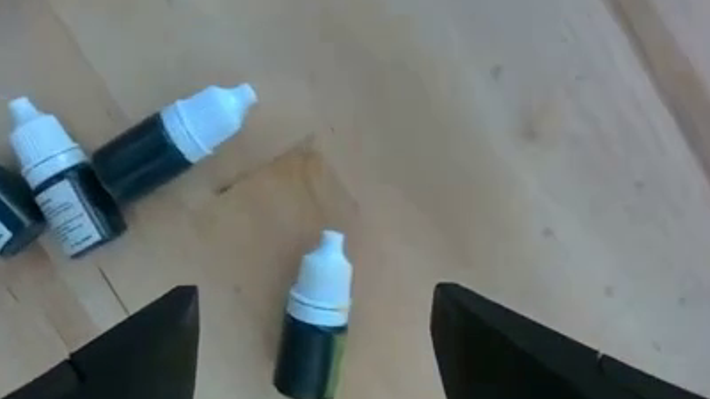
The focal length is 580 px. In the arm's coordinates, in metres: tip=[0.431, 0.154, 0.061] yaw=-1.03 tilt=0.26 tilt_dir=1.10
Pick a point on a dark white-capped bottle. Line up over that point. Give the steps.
Dark white-capped bottle: at (313, 327)
Going straight down, the gripper lands at: (340, 255)
Error right in the image ~ -0.007 m
Error up in the image ~ -0.020 m
Image right, in the arm's axes = (cos(yaw), sin(yaw)) = (cos(-1.03), sin(-1.03)) = (0.515, -0.857)
Image up, in the arm's axes = (-sin(yaw), cos(yaw)) = (0.857, 0.515)
Move = error right * image right + error up * image up = -0.007 * (0.515, -0.857) + (-0.020) * (0.857, 0.515) = (-0.021, -0.004) m
New position = tip + move = (0.431, 0.154) + (-0.021, -0.004) = (0.410, 0.150) m
Distance to move = sqrt((-0.021)**2 + (-0.004)**2) = 0.021 m
Lined up before the move (within 0.02 m)? 0.021 >= 0.02, so no
